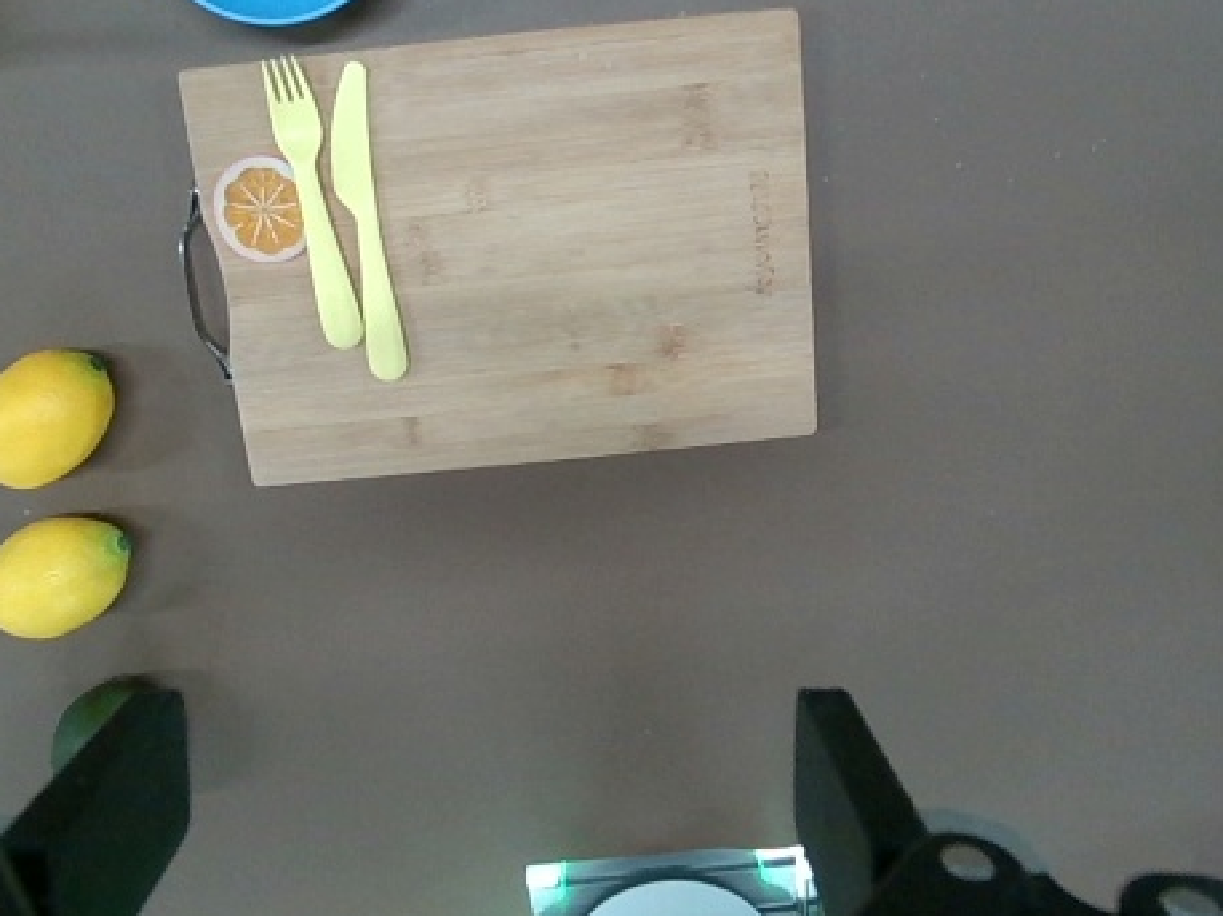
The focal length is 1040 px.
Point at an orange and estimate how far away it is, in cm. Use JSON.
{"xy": [263, 228], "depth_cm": 56.0}
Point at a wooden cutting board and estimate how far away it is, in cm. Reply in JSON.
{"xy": [594, 188], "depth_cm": 56.1}
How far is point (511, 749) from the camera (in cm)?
65.7
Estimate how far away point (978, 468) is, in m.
0.62
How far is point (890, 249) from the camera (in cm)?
58.5
